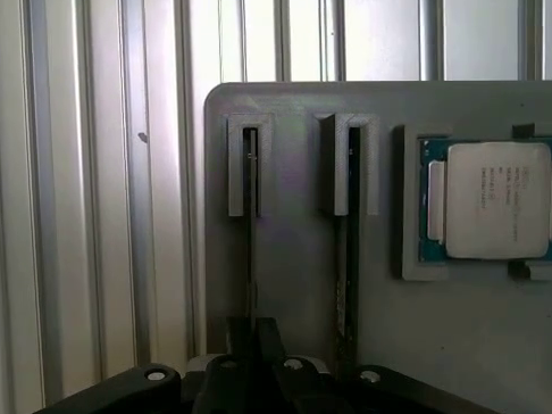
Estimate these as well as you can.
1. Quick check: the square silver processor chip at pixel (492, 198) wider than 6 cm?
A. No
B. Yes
A.
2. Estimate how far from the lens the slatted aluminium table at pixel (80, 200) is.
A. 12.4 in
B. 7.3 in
B.
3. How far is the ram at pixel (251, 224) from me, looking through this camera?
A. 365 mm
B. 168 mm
B.
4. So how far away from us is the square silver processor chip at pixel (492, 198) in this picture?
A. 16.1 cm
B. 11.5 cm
A.
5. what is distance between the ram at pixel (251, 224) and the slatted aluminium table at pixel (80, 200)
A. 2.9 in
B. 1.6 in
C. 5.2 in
A.
